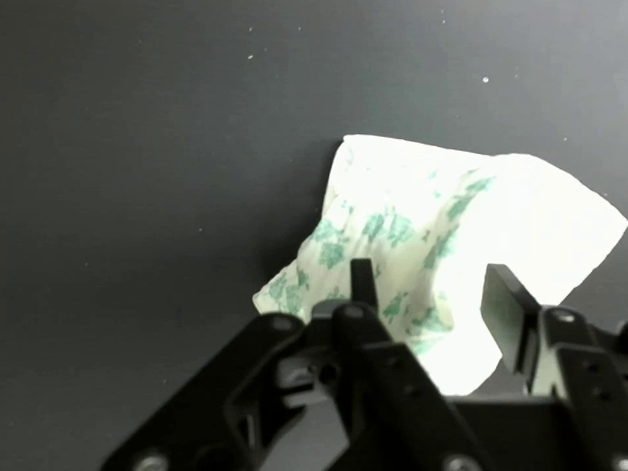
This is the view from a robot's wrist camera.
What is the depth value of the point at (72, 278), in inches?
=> Around 11 inches.
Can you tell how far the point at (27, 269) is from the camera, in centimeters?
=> Around 28 centimeters.
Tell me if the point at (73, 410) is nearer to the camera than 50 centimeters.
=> Yes.
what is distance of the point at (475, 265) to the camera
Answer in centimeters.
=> Around 17 centimeters.
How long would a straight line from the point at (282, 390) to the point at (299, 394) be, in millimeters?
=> Around 5 millimeters.
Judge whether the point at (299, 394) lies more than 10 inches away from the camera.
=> No.
